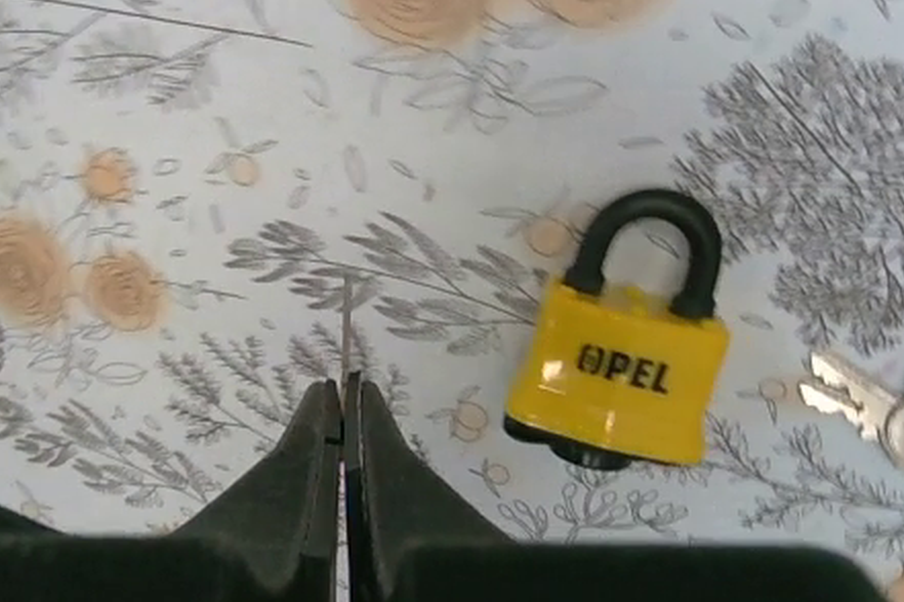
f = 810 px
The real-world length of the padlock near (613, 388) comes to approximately 2.8 in.
